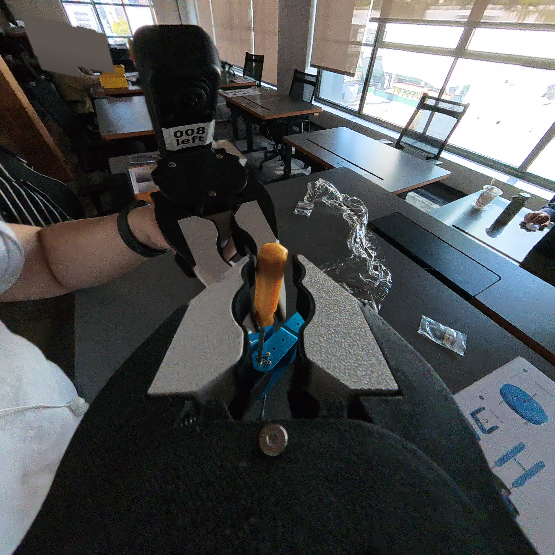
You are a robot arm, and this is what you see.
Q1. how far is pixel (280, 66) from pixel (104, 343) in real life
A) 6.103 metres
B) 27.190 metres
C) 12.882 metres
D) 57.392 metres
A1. A

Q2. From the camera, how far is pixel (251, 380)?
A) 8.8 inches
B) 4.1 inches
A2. A

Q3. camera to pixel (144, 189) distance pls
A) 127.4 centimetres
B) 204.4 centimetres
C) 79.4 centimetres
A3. A

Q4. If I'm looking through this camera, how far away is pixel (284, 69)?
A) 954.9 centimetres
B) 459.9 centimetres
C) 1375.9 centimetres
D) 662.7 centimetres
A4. B

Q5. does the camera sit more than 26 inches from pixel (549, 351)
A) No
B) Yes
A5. A

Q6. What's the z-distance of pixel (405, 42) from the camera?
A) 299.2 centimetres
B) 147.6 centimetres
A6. A

